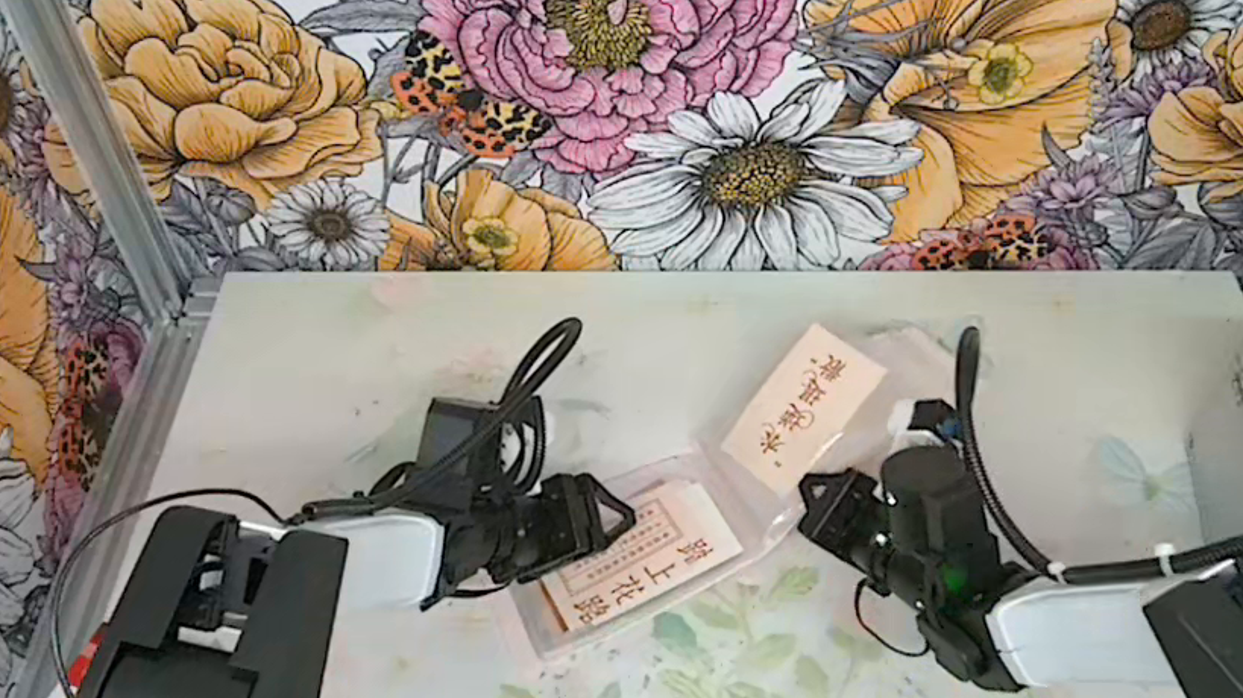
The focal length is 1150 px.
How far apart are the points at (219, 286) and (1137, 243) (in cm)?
100.1
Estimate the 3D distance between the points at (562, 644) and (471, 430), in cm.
23.7
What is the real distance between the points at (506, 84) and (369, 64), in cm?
12.7
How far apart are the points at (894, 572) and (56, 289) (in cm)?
79.7
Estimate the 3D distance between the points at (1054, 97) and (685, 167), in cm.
36.3
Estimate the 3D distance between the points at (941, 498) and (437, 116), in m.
0.639
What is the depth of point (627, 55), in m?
1.067
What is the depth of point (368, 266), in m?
1.265
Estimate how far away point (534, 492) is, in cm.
91.0
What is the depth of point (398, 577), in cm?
70.6
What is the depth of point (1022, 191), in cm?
119.2
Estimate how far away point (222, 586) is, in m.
0.583
